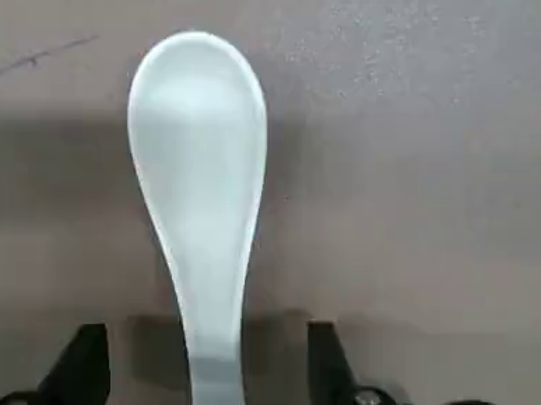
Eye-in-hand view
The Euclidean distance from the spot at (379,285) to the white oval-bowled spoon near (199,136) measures 0.07 m.
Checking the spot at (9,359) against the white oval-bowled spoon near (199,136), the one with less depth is the white oval-bowled spoon near (199,136).
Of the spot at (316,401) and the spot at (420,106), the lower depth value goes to the spot at (316,401).
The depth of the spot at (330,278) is 0.16 m.
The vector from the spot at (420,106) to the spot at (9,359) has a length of 0.14 m.
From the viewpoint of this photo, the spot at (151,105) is 0.14 m away.
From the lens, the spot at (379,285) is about 0.17 m away.
